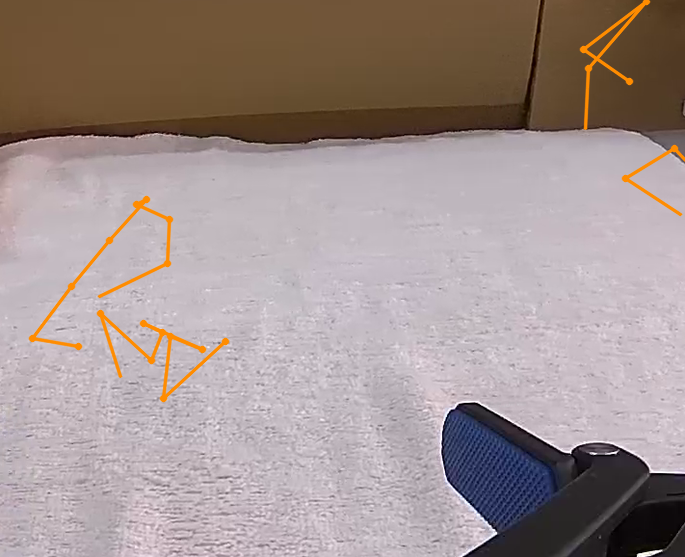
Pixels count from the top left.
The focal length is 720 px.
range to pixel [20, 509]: 24.0 cm.
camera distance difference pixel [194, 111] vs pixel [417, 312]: 15.8 cm.
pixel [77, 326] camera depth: 34.0 cm.
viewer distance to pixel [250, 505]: 24.9 cm.
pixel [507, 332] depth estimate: 33.9 cm.
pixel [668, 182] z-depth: 48.4 cm.
